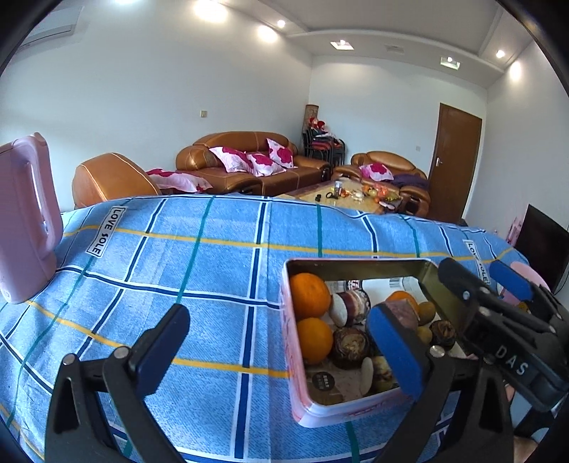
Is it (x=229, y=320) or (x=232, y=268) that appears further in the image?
(x=232, y=268)

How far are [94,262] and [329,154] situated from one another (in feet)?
12.332

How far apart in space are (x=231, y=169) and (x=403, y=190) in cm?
229.2

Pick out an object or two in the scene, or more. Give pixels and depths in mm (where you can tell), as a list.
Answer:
- table [213,256]: 252 mm
- tin tray [293,373]

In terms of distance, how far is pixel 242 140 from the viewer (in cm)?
250.1

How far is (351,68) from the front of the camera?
3.062 metres

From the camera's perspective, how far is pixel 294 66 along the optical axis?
3.051 m

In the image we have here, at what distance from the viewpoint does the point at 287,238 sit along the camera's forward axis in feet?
0.911

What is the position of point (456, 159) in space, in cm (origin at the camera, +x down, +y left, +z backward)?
(-150.7, -318.8, -269.6)

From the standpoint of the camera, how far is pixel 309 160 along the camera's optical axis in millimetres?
3250

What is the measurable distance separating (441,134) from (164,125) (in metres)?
4.271

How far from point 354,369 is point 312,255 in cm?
14.8

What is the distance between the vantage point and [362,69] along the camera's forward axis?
2.964 metres

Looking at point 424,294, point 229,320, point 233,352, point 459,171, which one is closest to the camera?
point 233,352

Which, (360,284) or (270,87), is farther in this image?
(270,87)

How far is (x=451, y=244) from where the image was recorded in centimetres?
28.4

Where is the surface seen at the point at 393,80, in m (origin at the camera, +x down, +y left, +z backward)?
(-3.020, -2.136, -2.760)

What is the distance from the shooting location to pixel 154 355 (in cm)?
6.5
